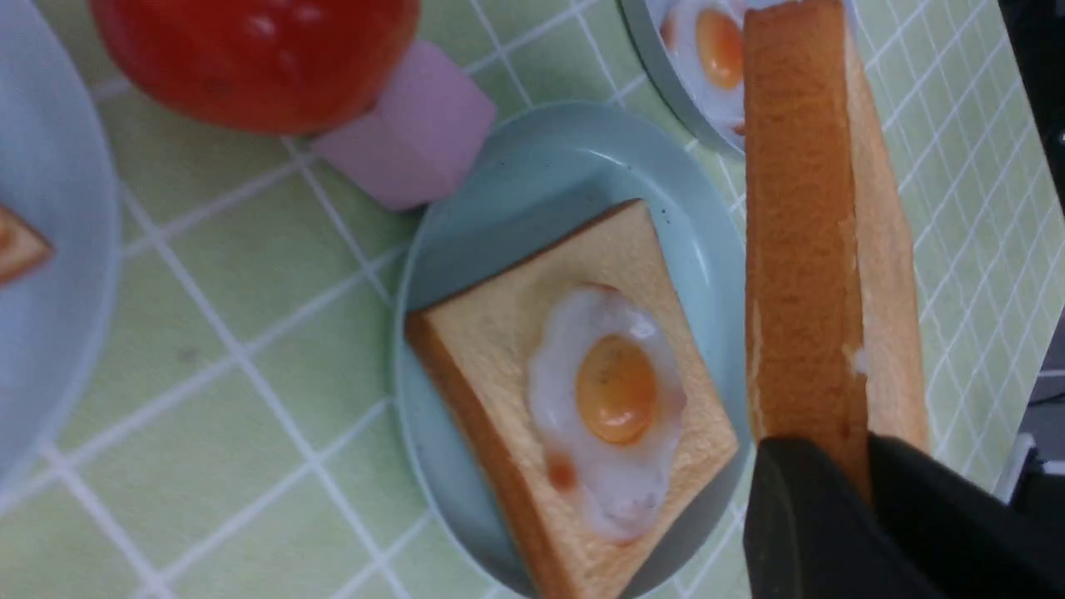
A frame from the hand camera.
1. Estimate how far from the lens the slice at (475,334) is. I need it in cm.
22.6 cm
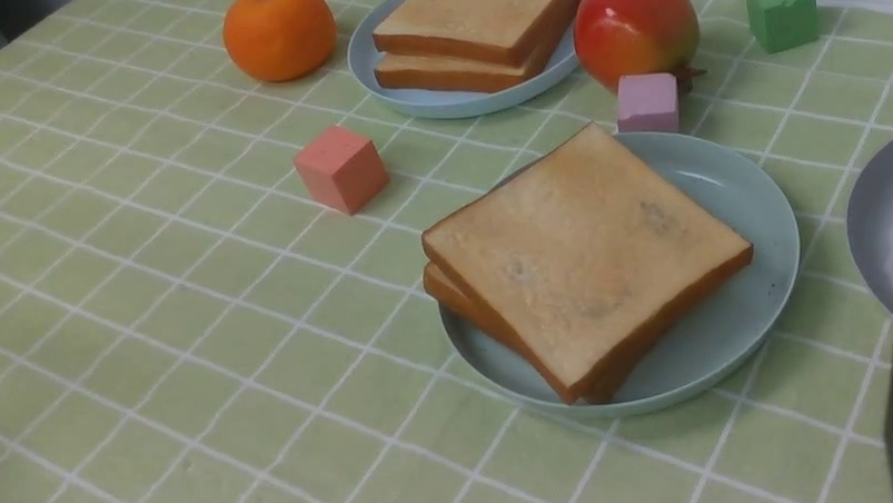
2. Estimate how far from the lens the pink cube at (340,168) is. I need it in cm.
59.4 cm
